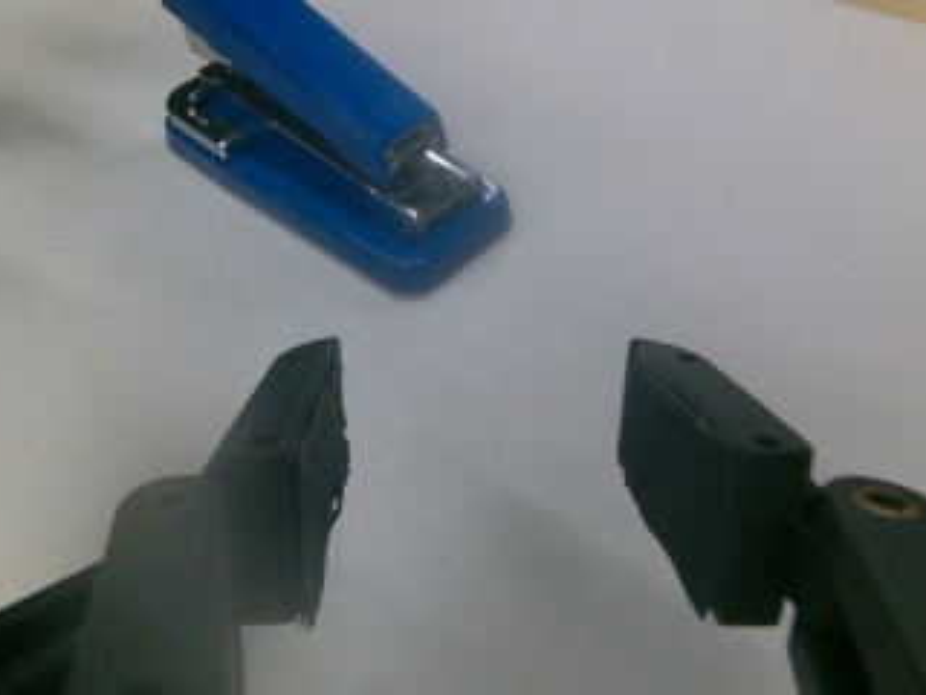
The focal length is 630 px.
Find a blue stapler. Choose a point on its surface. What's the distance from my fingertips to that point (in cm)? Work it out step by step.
Where the fingertips would meet: pixel (477, 383), depth ≈ 11.2 cm
Blue stapler: pixel (293, 123), depth ≈ 19.6 cm
Forward = object depth - fingertip depth = 19.6 - 11.2 = 8.4 cm
Right of the fingertips ≈ -5.1 cm
Down from the fingertips ≈ -7.6 cm
Straight-line distance = √(forward² + right² + down²) = √(8.4² + (-5.1)² + (-7.6)²) = 12.4 cm
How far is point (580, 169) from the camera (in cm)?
21.1
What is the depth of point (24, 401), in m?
0.166
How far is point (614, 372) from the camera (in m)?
0.160
